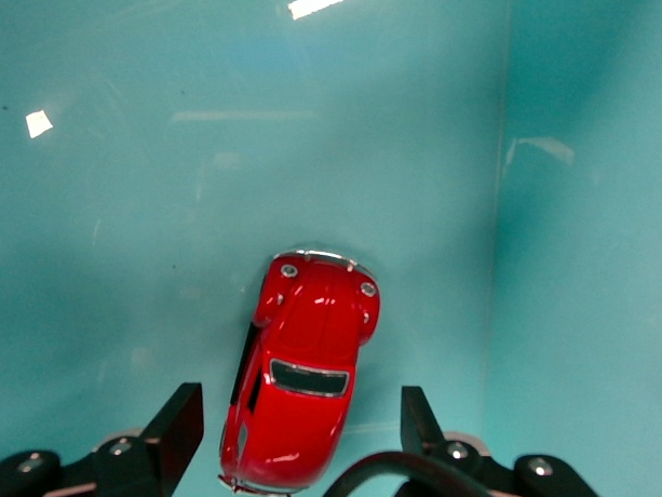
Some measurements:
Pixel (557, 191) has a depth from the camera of fifteen centimetres.
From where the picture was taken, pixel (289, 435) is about fourteen centimetres away.
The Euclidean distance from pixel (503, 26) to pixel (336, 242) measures eleven centimetres.
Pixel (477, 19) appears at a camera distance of sixteen centimetres.
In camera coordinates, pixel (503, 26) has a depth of sixteen centimetres.
